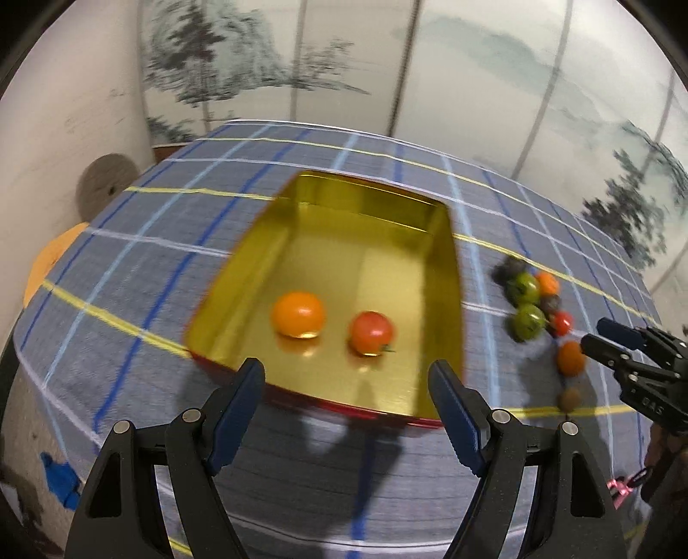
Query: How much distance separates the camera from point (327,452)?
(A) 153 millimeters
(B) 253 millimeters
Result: A
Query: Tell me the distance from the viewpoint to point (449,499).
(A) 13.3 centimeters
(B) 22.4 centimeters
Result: A
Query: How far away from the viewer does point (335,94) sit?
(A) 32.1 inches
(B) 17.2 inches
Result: A
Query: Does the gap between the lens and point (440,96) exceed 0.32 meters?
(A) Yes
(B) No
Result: A
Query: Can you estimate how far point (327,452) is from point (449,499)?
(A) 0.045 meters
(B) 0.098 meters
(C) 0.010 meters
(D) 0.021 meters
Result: B
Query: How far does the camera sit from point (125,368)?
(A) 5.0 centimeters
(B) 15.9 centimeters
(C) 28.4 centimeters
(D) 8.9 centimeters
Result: B
